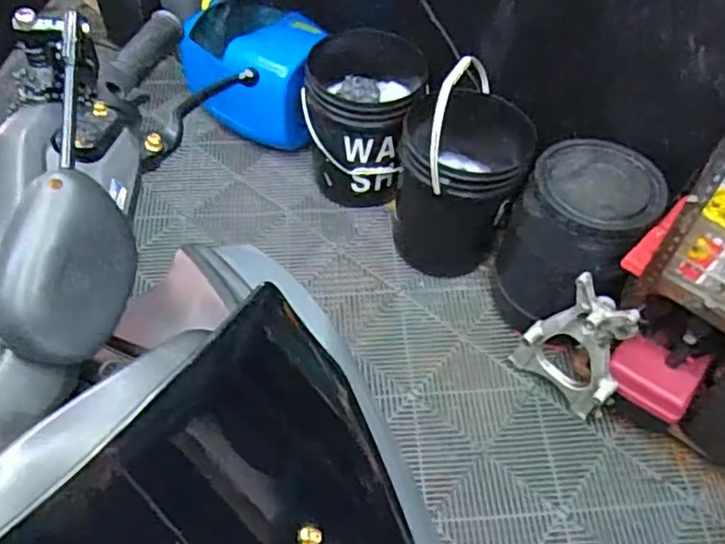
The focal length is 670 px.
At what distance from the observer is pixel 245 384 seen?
0.477m

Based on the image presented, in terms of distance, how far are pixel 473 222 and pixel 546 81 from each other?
34.5 centimetres

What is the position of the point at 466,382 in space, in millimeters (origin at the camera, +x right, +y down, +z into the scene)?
(238, 253, 1532)

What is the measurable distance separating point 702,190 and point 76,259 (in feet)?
2.992

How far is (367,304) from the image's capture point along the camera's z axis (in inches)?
64.41

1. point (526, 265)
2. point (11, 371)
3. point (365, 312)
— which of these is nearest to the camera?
point (11, 371)

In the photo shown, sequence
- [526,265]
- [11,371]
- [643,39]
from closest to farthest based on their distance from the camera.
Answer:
1. [11,371]
2. [643,39]
3. [526,265]

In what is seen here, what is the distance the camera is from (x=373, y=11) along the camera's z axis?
1.646m

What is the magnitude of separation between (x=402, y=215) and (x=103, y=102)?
113.8cm

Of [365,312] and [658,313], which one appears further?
[365,312]

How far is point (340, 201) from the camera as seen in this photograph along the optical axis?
1777 mm

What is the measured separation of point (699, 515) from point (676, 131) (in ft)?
2.566

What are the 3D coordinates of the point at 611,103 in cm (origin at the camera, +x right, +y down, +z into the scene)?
(52.1, -35.4, 140.0)

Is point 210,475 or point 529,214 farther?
point 529,214

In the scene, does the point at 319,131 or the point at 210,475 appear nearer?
the point at 210,475

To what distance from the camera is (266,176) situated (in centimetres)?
190.7

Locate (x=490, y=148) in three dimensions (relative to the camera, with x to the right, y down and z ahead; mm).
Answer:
(356, -344, 1863)

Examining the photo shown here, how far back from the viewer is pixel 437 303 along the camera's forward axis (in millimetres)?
1637

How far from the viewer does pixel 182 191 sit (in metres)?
1.836

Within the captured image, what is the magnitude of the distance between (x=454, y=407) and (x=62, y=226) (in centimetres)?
117.3

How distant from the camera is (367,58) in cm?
170.7

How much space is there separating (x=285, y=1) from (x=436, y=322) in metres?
0.974

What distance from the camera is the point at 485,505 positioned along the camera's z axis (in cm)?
137.4
